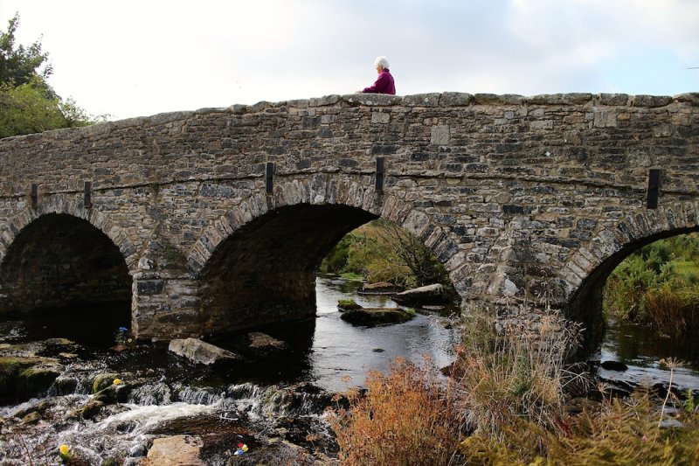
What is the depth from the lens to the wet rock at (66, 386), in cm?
785.2
